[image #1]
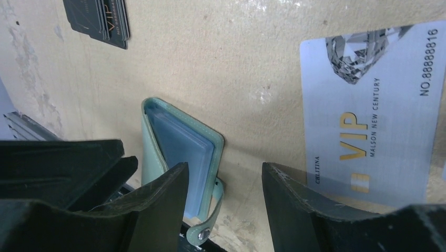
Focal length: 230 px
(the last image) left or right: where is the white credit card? right
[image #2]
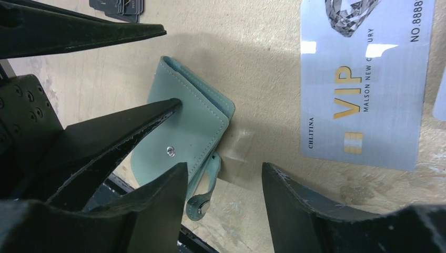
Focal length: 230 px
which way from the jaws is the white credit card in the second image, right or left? right
